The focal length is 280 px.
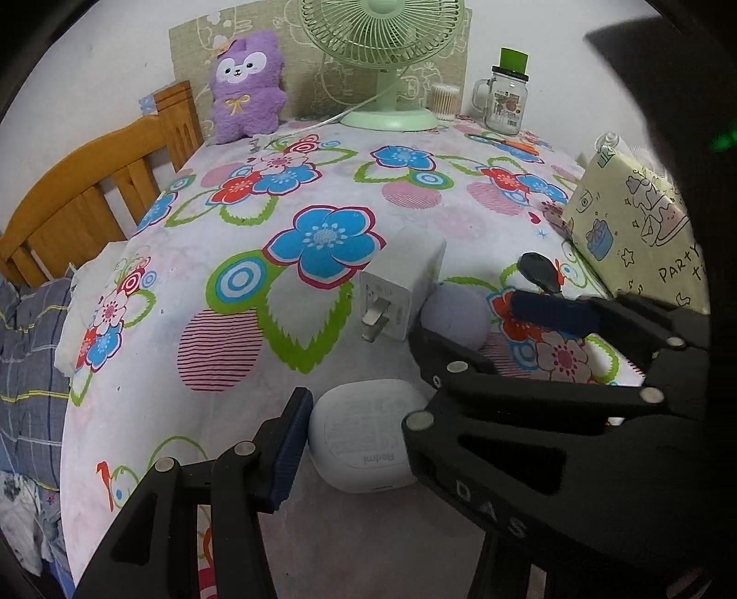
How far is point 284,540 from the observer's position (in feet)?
0.286

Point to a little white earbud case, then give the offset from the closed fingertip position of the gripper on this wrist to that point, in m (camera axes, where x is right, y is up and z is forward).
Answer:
(359, 443), offset (-0.004, -0.008, -0.036)

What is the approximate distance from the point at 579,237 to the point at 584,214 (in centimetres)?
2.1

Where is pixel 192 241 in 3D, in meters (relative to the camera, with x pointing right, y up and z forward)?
(-0.152, 0.069, 0.199)

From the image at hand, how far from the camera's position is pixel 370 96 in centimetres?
43.8

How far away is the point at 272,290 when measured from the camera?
165 mm

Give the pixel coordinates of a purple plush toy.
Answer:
(246,88)

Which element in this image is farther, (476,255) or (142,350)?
(476,255)

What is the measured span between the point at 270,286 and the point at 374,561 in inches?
6.24

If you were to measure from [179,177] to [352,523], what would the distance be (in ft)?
1.448

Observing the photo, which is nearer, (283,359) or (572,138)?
(283,359)

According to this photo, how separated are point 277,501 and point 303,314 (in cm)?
10.6

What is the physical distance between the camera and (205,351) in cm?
13.8

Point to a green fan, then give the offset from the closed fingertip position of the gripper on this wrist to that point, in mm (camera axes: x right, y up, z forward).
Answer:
[387,115], offset (24, 355, 224)

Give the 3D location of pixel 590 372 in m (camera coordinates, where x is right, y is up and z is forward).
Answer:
(0.132, -0.031, 0.132)

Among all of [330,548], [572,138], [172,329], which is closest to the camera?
[330,548]

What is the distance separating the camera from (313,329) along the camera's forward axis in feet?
0.488

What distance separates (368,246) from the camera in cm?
18.9

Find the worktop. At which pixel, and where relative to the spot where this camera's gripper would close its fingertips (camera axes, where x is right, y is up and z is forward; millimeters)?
[151, 414], offset (-120, -16, -16)

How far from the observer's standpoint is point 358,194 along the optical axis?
232 mm

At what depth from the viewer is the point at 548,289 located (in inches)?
6.55

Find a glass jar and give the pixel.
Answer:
[505, 101]
